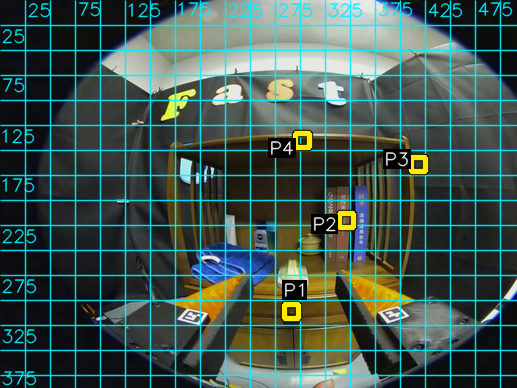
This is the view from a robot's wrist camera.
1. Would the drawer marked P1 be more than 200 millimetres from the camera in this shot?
Yes.
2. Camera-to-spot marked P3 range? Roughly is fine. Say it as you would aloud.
Six hundred forty-six millimetres.
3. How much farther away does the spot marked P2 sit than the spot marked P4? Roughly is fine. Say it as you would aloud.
One hundred twenty-four millimetres.
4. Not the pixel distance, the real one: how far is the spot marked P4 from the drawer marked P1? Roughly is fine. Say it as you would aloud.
Four hundred thirty-two millimetres.
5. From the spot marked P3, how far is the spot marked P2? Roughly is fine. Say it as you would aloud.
Six hundred seventy-four millimetres.
